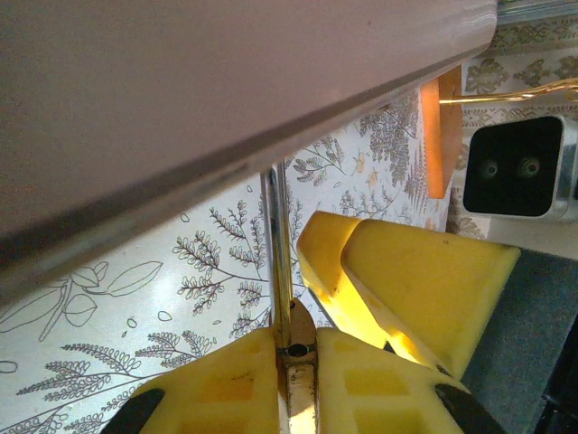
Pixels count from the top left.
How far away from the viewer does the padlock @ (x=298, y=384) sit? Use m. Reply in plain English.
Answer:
The range from the camera to the padlock @ (x=298, y=384) is 0.084 m.
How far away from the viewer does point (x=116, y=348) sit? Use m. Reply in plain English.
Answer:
The range from the camera to point (x=116, y=348) is 0.115 m.
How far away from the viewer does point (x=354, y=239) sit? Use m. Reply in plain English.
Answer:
The range from the camera to point (x=354, y=239) is 0.096 m.
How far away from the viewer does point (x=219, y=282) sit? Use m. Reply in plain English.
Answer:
The range from the camera to point (x=219, y=282) is 0.152 m.
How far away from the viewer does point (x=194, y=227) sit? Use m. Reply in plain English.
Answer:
The range from the camera to point (x=194, y=227) is 0.136 m.
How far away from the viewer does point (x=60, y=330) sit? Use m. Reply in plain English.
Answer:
The range from the camera to point (x=60, y=330) is 0.100 m.
